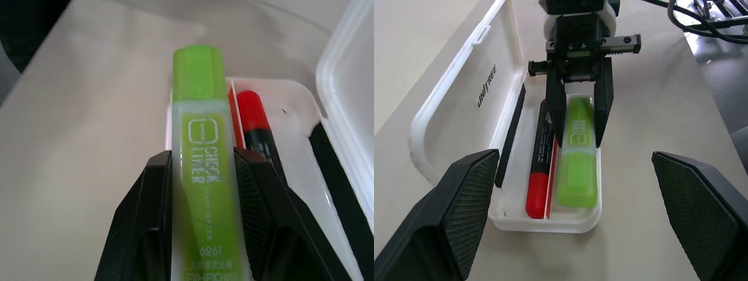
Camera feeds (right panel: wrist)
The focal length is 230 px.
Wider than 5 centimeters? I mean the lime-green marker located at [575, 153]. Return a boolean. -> False
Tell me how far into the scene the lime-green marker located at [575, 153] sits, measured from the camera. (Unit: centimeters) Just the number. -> 16.7
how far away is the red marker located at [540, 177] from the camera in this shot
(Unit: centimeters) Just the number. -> 18.3
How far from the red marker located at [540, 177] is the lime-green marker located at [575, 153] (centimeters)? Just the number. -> 3.7
